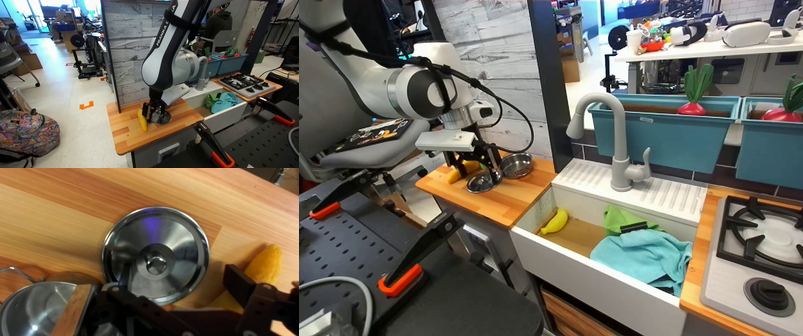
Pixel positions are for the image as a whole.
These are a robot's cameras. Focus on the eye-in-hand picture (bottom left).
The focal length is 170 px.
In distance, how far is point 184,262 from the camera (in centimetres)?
16.0

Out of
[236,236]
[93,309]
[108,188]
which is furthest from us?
[236,236]

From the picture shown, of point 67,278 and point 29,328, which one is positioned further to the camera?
point 29,328

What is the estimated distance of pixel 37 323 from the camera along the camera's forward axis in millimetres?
168

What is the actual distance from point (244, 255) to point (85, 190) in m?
0.152

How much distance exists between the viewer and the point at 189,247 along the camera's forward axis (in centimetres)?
15.5

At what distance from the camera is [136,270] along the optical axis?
15.9 centimetres

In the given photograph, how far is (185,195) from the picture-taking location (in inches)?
5.55

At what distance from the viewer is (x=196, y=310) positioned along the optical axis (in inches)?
3.76

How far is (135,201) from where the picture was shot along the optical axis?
140 millimetres

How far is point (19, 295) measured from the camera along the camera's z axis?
0.137 meters

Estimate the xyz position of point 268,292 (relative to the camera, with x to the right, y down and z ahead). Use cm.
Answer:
(7.6, 2.6, 11.0)

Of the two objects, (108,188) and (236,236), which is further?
(236,236)

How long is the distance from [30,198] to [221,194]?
153mm

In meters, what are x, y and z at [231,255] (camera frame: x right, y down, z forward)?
(0.078, 0.002, 0.162)

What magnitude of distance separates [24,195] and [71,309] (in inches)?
3.97

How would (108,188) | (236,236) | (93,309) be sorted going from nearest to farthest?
(93,309) < (108,188) < (236,236)

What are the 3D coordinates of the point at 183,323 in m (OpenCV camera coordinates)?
(0.015, 0.031, 0.075)

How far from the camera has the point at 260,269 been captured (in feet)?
0.469

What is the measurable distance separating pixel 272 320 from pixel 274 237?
0.108 m

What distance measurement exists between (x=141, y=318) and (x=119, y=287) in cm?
3.7

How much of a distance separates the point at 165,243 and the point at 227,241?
0.057 m
